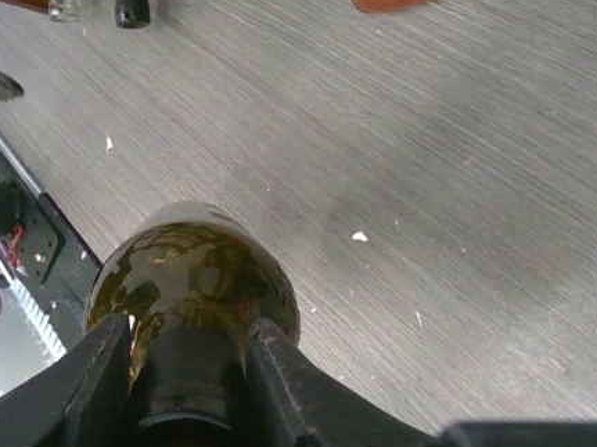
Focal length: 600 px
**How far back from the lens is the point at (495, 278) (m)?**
0.363 meters.

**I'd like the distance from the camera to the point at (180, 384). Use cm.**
10.9 centimeters.

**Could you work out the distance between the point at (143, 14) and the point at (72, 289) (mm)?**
281 millimeters.

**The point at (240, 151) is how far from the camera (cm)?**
46.9 centimeters.

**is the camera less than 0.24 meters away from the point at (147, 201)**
No.

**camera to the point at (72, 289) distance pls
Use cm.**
59.0 centimeters.

